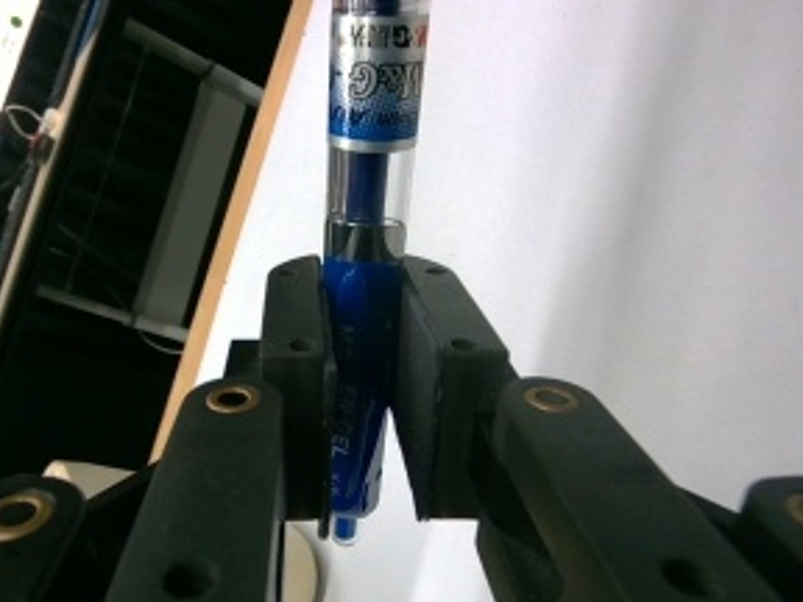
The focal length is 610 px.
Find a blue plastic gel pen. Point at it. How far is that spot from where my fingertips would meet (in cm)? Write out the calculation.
Where the fingertips would meet: pixel (366, 345), depth ≈ 11.2 cm
Blue plastic gel pen: pixel (366, 118), depth ≈ 9.4 cm
Ahead = object depth − fingertip depth = 9.4 − 11.2 = -1.8 cm
Right of the fingertips ≈ -0.1 cm
Down from the fingertips ≈ -3.5 cm
Total distance = √(ahead² + right² + down²) = √((-1.8)² + (-0.1)² + (-3.5)²) = 3.9 cm
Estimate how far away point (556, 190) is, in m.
0.21
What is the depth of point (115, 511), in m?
0.07
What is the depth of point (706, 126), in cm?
17.1
